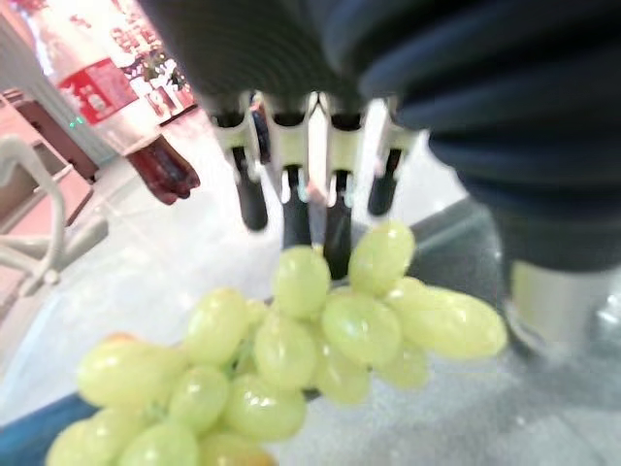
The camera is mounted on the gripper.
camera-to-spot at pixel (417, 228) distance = 17.6 cm
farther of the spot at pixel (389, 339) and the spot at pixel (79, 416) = the spot at pixel (79, 416)
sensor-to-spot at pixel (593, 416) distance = 9.7 cm
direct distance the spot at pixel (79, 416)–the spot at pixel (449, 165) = 22.7 cm
